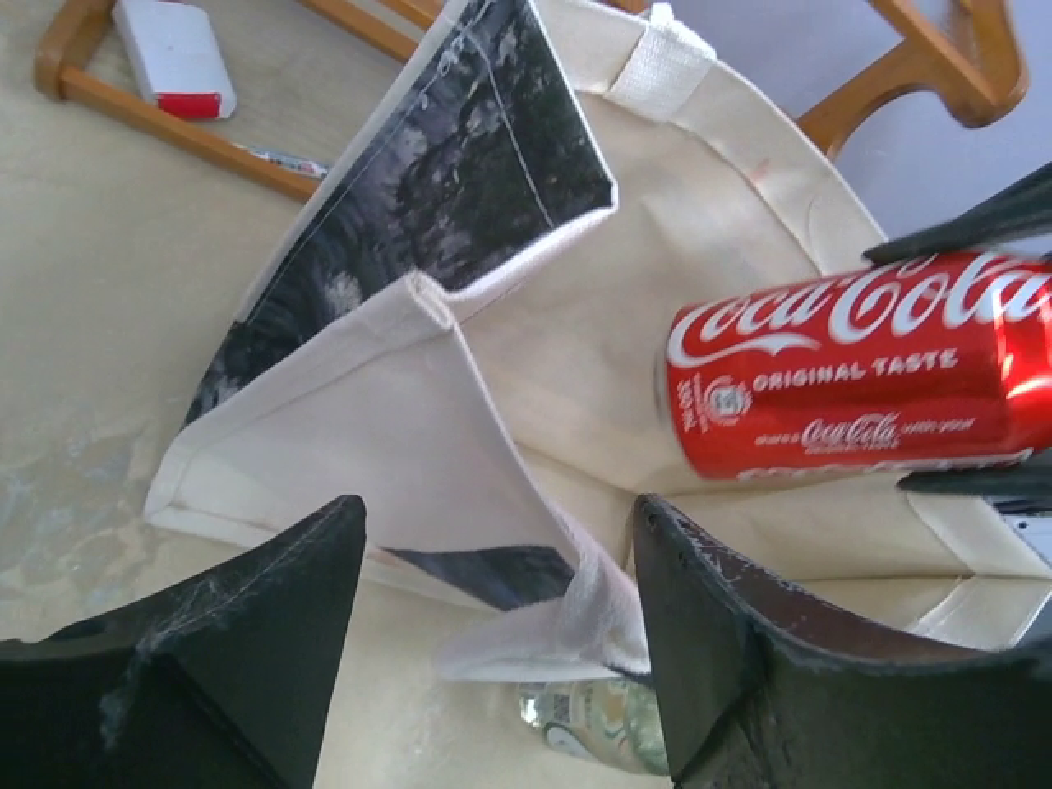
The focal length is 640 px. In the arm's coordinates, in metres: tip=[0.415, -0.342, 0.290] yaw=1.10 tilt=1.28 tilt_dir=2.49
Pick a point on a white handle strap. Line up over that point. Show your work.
White handle strap: at (566, 633)
Going straight down, the gripper lands at: (276, 603)
Gap right in the picture ≈ 0.023 m
Gap up in the picture ≈ -0.027 m
Picture right, in the arm's axes = (cos(yaw), sin(yaw)) = (cos(1.10), sin(1.10)) = (0.454, 0.891)
Picture up, in the arm's axes = (-sin(yaw), cos(yaw)) = (-0.891, 0.454)
Move = gap right · picture right + gap up · picture up = 0.023 · (0.454, 0.891) + (-0.027) · (-0.891, 0.454) = (0.034, 0.008) m
Goal = tip + move = (0.415, -0.342) + (0.034, 0.008) = (0.449, -0.334) m
Distance to move = √(0.034² + 0.008²) = 0.035 m
Lined up to begin with (within 0.02 m)? 0.035 ≥ 0.02, so no
